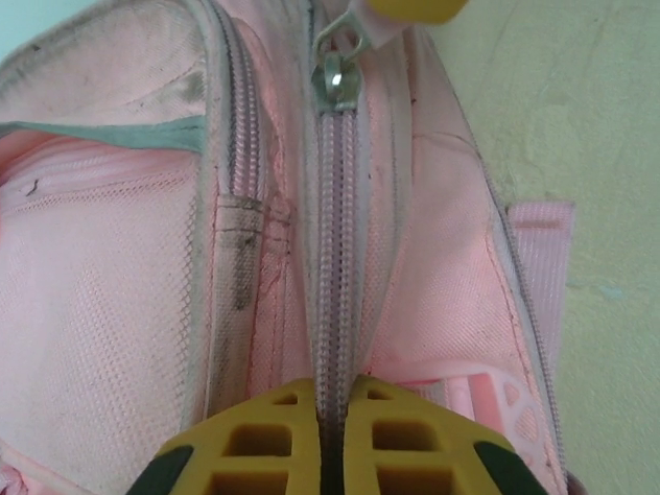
Estimate depth: the silver slider at [335, 83]. Reply in plain English.
Estimated at 8.0 centimeters.
Estimate depth: the spot at [266, 128]. Reply in plain English.
Estimated at 9.6 centimeters.
Estimate depth: the spot at [563, 14]. Reply in plain English.
Estimated at 19.5 centimeters.
Estimate depth: the spot at [551, 39]. Reply in plain English.
Estimated at 19.5 centimeters.
